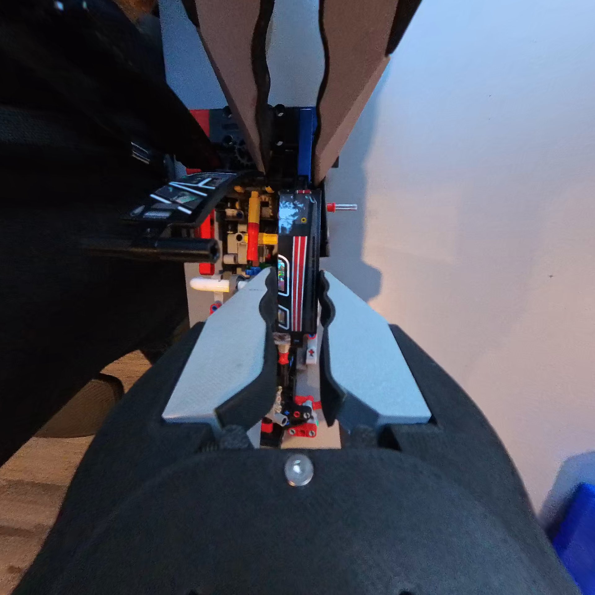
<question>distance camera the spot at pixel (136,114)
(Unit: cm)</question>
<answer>About 10.5 centimeters.</answer>
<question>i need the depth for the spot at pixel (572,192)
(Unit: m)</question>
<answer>The depth is 0.174 meters.</answer>
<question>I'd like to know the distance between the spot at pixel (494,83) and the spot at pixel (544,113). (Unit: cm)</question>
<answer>3.9 centimeters</answer>
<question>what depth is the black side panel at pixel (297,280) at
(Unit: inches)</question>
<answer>Maybe 5.5 inches.</answer>
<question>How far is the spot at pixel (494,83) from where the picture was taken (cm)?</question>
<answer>The spot at pixel (494,83) sits about 17.0 centimeters away.</answer>
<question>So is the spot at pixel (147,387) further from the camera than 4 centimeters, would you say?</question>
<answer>Yes</answer>
